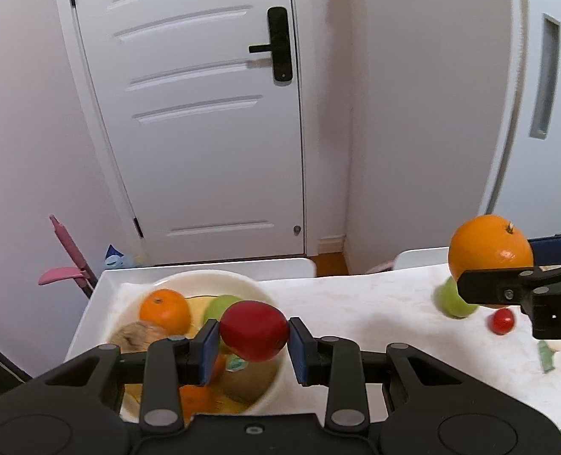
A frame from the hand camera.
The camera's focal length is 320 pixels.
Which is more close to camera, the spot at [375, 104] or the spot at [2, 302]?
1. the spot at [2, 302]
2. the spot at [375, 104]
1.
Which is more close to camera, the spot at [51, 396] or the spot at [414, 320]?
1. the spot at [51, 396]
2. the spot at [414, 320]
1.
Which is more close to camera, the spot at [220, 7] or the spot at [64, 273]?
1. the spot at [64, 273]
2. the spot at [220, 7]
1.
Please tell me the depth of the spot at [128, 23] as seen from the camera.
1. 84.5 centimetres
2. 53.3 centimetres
1.
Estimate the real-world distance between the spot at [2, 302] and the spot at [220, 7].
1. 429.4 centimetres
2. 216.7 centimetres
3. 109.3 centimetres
3.
